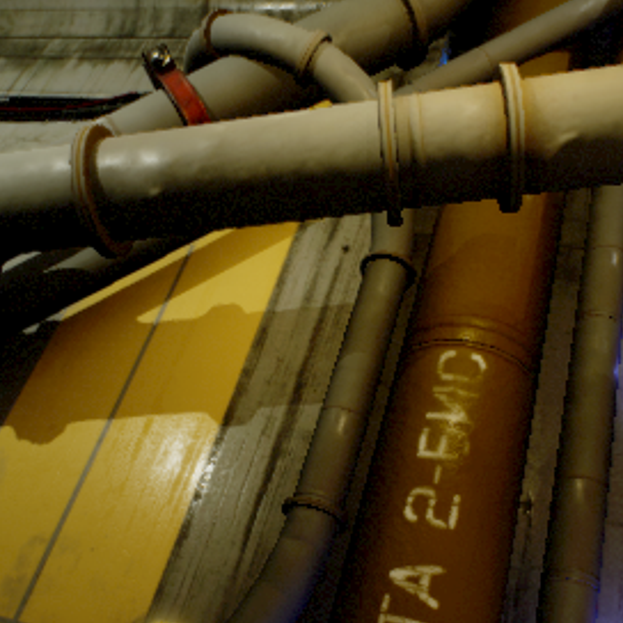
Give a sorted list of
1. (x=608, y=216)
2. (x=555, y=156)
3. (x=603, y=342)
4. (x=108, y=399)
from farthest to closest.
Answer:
(x=608, y=216) → (x=108, y=399) → (x=603, y=342) → (x=555, y=156)

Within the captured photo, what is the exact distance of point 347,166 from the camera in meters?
3.37

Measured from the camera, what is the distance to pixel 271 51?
179 inches

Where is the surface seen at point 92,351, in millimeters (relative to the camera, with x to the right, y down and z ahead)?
(-1337, 267, 4432)

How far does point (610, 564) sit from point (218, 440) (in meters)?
2.10

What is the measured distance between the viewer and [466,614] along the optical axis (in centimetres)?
294

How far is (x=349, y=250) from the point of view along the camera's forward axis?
4.60 meters

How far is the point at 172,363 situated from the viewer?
14.0 feet

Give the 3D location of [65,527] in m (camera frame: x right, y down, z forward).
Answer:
(-1.29, 1.15, 3.70)

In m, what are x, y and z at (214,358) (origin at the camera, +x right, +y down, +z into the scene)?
(-0.57, 0.30, 4.24)

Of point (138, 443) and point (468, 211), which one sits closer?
point (138, 443)

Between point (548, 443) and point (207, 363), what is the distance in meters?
1.98

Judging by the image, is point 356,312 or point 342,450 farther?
point 356,312

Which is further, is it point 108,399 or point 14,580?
point 108,399

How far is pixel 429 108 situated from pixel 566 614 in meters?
2.29

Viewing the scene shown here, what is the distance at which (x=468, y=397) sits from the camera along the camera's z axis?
351 centimetres

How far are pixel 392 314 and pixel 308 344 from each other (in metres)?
0.53

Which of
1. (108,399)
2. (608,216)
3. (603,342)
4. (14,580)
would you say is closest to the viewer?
(14,580)

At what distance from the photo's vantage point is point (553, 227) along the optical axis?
4.35 m

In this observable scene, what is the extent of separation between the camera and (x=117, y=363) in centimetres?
434

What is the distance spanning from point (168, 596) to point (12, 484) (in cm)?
118

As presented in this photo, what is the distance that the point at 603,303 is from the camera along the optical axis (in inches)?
161

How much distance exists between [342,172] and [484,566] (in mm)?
1847
